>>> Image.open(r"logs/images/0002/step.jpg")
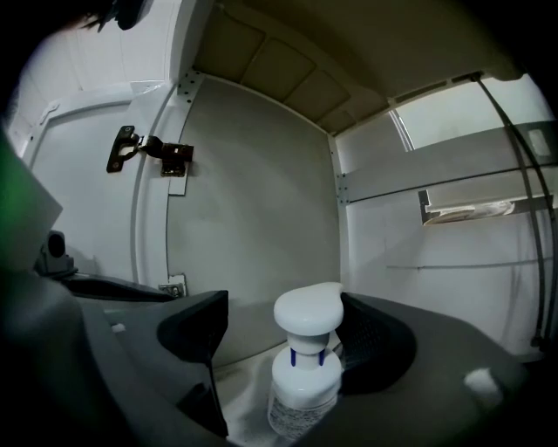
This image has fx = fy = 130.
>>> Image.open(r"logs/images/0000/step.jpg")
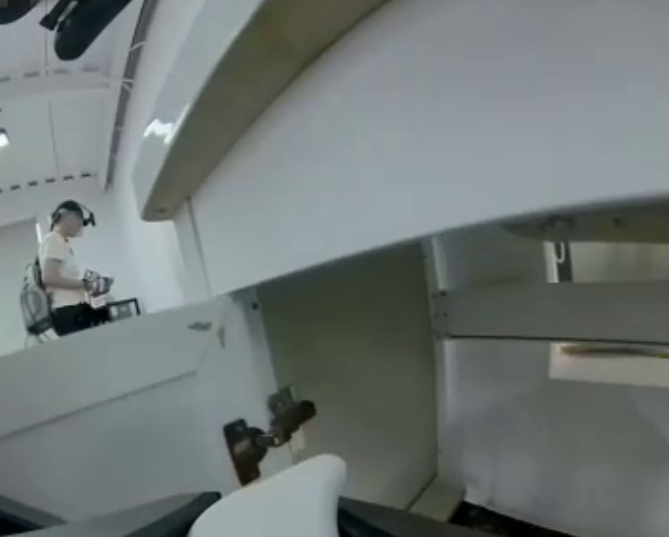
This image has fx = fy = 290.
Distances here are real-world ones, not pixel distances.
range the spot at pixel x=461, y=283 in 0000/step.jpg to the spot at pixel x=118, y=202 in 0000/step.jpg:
3.619 m
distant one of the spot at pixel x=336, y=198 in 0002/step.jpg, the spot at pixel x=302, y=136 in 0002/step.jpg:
The spot at pixel x=336, y=198 in 0002/step.jpg
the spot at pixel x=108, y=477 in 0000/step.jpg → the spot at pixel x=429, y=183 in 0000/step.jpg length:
0.247 m
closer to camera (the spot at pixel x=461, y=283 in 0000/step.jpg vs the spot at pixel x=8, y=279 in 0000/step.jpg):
The spot at pixel x=461, y=283 in 0000/step.jpg
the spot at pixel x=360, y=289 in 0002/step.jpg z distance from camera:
0.313 m
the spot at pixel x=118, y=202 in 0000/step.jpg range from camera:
2.808 m
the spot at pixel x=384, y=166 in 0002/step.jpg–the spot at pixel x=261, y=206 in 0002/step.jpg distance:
0.298 m
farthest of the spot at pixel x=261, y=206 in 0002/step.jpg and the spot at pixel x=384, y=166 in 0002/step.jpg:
The spot at pixel x=384, y=166 in 0002/step.jpg
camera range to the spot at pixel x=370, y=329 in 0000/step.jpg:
0.384 m
